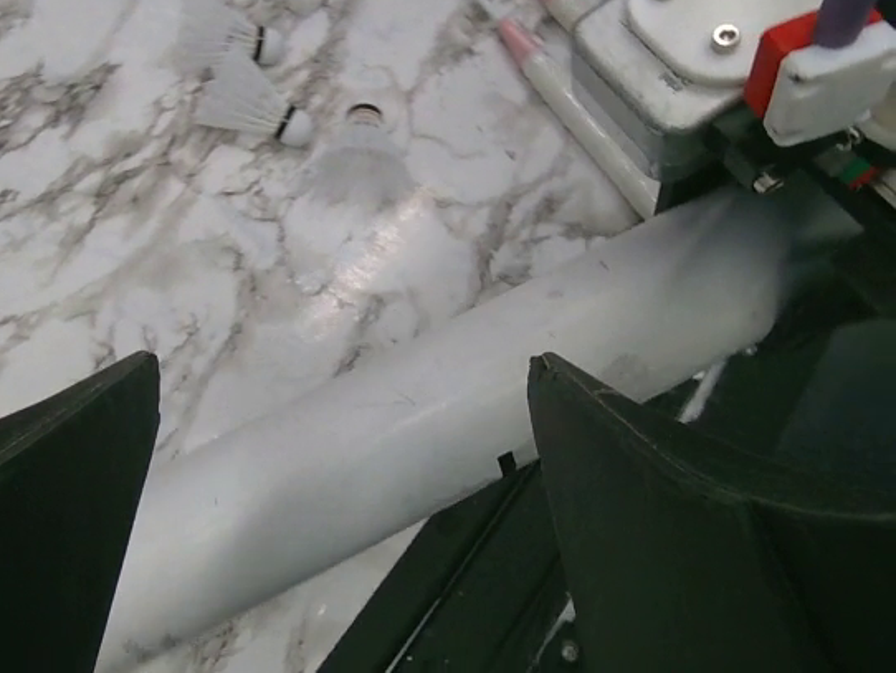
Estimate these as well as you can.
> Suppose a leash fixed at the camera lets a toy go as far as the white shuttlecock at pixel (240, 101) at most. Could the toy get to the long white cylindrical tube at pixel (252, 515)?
yes
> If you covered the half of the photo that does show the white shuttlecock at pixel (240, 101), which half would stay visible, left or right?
right
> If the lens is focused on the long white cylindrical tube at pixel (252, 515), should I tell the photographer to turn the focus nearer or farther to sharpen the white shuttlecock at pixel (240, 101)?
farther
